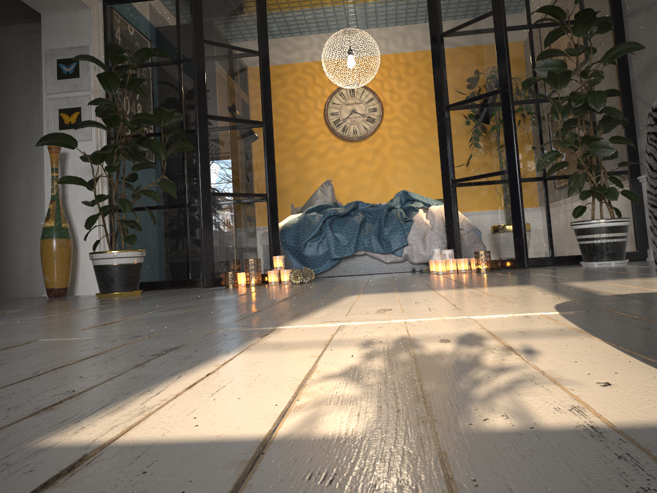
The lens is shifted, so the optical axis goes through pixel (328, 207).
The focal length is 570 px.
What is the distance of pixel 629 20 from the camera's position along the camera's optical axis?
4.08 meters

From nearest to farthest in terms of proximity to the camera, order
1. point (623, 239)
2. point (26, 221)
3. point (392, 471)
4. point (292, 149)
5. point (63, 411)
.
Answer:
point (392, 471), point (63, 411), point (623, 239), point (26, 221), point (292, 149)

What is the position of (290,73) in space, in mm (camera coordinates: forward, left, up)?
(7158, 481, 1691)

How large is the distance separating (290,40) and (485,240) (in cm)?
431

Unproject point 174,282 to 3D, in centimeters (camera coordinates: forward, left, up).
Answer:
(436, 118, -58)

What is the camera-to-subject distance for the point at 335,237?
15.2ft

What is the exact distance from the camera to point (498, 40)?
3.85 metres

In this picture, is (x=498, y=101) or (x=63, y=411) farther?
(x=498, y=101)

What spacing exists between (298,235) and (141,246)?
124cm

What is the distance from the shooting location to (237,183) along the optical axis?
163 inches

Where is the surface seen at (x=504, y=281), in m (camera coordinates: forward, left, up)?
(2.68, -0.83, -0.35)

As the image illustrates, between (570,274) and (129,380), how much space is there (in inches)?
99.8

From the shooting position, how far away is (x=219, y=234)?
399 centimetres

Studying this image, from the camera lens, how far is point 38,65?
191 inches

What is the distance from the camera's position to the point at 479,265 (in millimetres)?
3807

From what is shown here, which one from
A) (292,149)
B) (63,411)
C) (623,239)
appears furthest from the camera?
(292,149)

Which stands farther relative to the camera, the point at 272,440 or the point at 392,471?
the point at 272,440

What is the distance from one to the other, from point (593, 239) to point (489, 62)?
1365 millimetres

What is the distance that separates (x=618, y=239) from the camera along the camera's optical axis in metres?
3.56

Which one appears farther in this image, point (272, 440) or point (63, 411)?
point (63, 411)

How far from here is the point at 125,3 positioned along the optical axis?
15.1 ft

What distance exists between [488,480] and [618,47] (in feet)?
12.3

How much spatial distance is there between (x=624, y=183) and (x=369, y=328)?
3.51 meters
